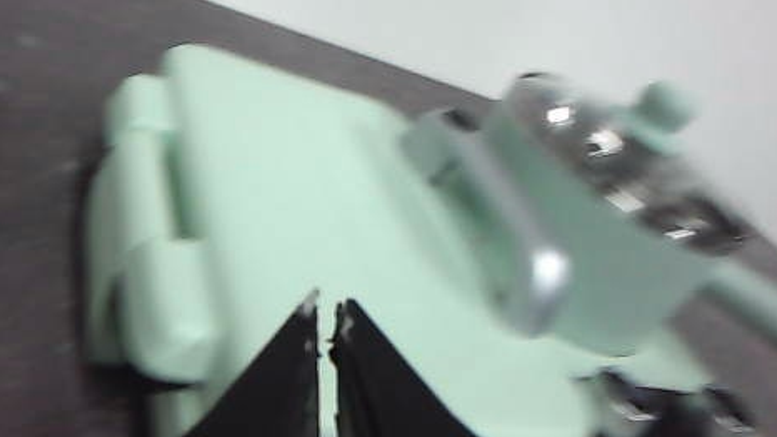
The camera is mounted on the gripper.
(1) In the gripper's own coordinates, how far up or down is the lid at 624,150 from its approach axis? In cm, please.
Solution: 8.5 down
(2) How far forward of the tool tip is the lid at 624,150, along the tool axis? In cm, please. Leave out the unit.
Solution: 30.1
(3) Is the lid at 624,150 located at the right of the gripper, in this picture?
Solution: Yes.
